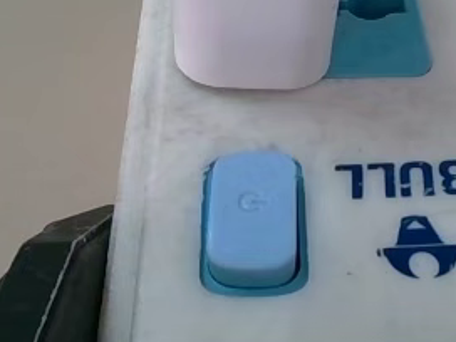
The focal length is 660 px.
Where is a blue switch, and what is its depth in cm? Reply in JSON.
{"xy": [250, 205], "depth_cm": 8.2}
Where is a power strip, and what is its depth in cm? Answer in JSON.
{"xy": [430, 317], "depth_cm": 7.6}
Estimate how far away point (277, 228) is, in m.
0.081
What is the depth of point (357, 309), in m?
0.077
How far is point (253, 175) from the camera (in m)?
0.085
